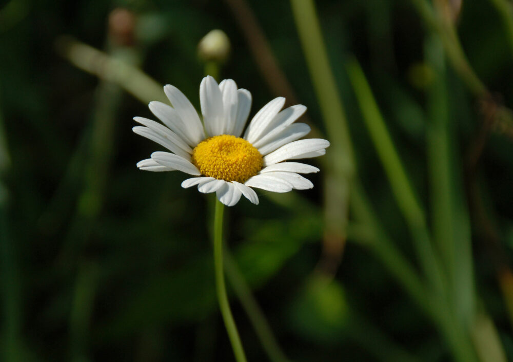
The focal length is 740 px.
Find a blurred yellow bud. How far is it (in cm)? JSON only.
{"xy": [214, 46], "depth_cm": 19.5}
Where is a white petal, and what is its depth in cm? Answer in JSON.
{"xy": [295, 150], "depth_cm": 16.8}
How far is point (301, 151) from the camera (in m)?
0.165
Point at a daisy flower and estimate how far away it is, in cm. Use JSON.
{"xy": [228, 142], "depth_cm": 17.0}
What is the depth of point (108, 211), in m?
0.251
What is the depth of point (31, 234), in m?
0.240
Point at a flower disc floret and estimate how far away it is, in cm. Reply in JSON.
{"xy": [227, 158], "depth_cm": 16.6}
